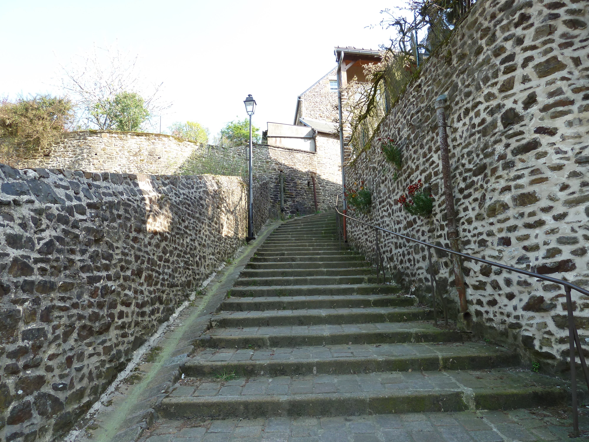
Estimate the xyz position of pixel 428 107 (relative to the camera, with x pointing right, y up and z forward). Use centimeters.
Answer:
(186, 158, 449)

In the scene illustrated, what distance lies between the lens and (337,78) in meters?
11.2

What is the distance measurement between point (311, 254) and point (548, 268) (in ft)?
15.8

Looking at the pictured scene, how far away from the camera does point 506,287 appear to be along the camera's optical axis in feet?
10.2

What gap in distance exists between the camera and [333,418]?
2600 mm

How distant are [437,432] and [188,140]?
1441 centimetres

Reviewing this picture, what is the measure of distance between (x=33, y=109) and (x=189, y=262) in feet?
37.7

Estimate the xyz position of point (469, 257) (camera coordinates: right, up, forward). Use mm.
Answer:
(1640, -341, 3029)

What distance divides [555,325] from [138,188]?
4520mm

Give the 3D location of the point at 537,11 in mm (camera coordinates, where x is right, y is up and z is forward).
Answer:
(2170, 1863, 2877)

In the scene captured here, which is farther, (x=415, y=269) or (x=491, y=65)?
(x=415, y=269)

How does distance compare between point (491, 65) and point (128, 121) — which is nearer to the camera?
point (491, 65)

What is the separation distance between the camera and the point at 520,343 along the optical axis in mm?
3002

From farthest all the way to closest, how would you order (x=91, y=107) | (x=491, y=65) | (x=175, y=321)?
(x=91, y=107) → (x=175, y=321) → (x=491, y=65)

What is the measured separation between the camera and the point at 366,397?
265 cm

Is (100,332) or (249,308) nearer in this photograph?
(100,332)

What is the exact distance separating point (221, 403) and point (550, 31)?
13.9 feet

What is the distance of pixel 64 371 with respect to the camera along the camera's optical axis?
8.35ft

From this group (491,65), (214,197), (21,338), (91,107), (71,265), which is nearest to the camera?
(21,338)

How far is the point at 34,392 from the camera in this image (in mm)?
2262

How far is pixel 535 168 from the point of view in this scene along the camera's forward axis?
2.86m

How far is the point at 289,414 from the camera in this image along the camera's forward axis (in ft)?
8.70

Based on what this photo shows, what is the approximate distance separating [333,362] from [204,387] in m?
1.24
